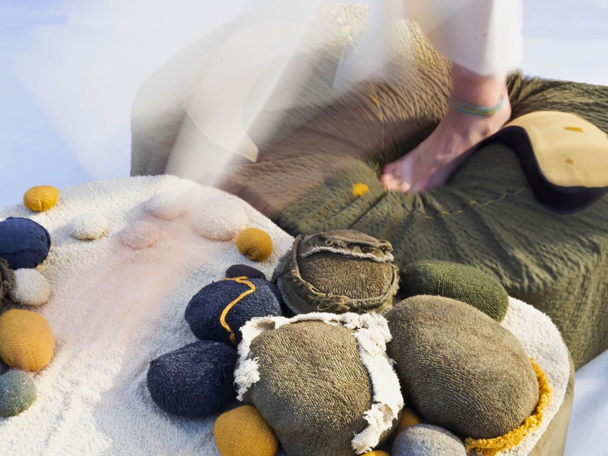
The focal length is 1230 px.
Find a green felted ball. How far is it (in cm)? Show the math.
Location: (461, 367)
Edges: (393, 308), (523, 420)
Size in pixels = sqrt((523 - 393)**2 + (420 - 308)**2) = 172 px
Physical size ~ 19.9 cm
Distance = focal length * physical size / size in pixels = 1230 * 19.9 / 172 = 142.3 cm
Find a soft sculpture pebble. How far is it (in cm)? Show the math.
Location: (319, 383)
Edges: (242, 330), (391, 429)
Size in pixels = sqrt((391 - 242)**2 + (429 - 330)**2) = 179 px
Physical size ~ 20.4 cm
Distance = focal length * physical size / size in pixels = 1230 * 20.4 / 179 = 140.2 cm
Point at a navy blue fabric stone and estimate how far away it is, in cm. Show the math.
Location: (237, 315)
Edges: (187, 321), (279, 293)
Size in pixels = sqrt((279 - 187)**2 + (321 - 293)**2) = 96 px
Physical size ~ 12.0 cm
Distance = focal length * physical size / size in pixels = 1230 * 12.0 / 96 = 153.8 cm
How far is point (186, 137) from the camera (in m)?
1.921
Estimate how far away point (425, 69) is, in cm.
197.6
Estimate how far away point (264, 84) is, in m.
1.889
